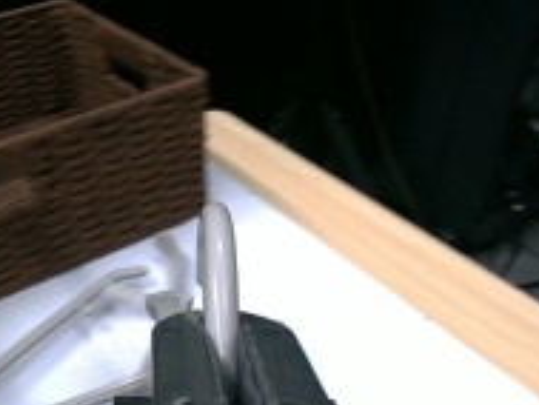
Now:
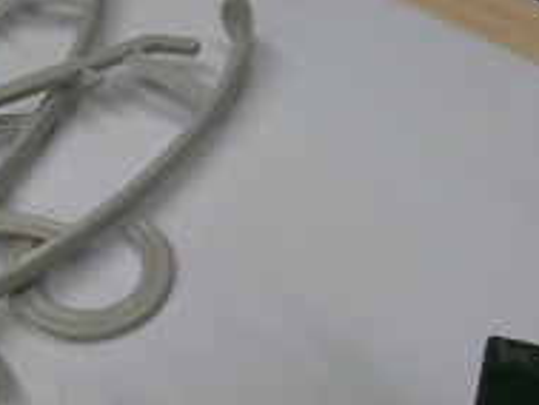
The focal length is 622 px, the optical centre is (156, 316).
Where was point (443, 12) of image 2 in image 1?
[466, 318]
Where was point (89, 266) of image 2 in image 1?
out of view
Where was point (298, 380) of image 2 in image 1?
out of view
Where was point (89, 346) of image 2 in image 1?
out of view
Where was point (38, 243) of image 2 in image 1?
out of view
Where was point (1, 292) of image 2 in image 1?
out of view
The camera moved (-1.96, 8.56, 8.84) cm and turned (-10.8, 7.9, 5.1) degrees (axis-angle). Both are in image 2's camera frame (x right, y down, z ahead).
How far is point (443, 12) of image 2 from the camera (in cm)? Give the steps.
Match in image 1: (466, 318)
Lens distortion: small
With the camera's turn undone = (466, 318) rotated by (10.8, -7.9, -5.1) degrees = (364, 180)
Parallax in y = 180 - 12 = 168 px
Pixels from centre = 180 - 316 = -136 px
Depth = (focal length * move down - pixels from centre * move ahead) / parallax = (622 * 8.56 - (-136) * 8.84) / 168 = (5324.32 - (-1202.24)) / 168 = 6526.56 / 168 = 38.8 cm
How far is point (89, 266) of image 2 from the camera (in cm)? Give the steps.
Match in image 1: out of view, so can't triangulate
Depth by eye ~ 24.6 cm
